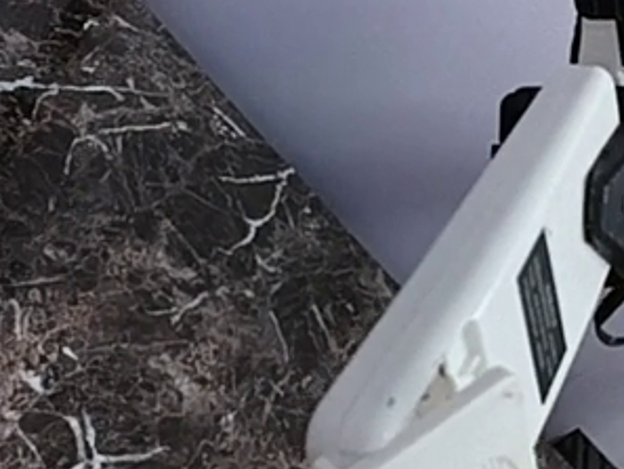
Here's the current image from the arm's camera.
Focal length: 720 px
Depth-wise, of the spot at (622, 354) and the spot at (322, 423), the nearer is the spot at (322, 423).
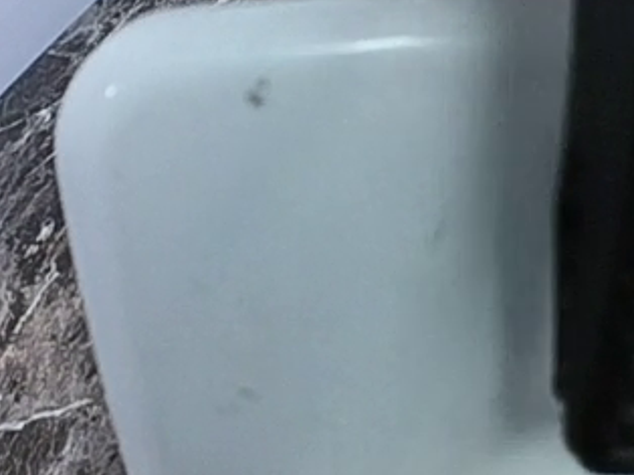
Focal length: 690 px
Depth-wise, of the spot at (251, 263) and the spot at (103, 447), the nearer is the spot at (251, 263).
